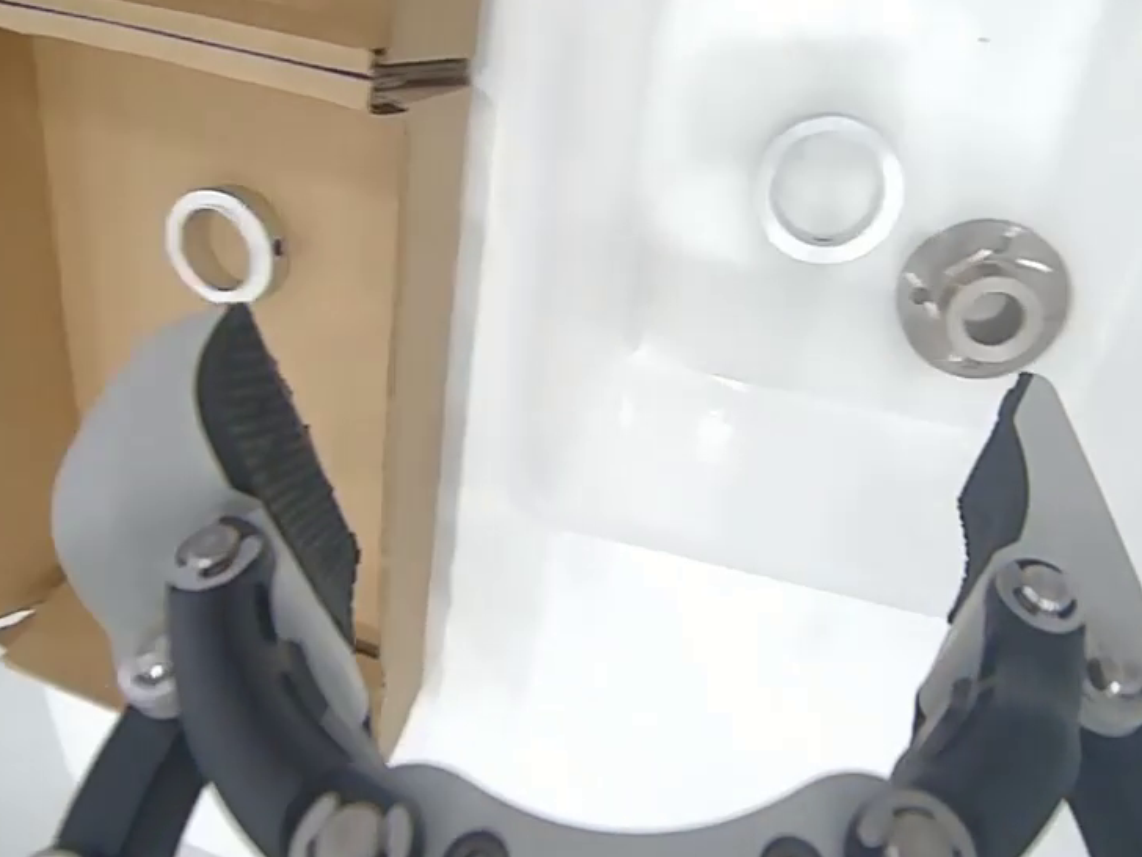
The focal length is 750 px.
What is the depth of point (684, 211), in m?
0.274
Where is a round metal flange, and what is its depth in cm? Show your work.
Pixel: (981, 299)
Edges: (896, 299), (1069, 299)
Span in the image = 1069 - 896 = 173 px
Physical span ~ 5.5 cm
Depth = focal length * physical span / span in the image = 750 * 5.5 / 173 = 23.8 cm
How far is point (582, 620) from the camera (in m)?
0.356
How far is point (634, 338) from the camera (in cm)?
29.7
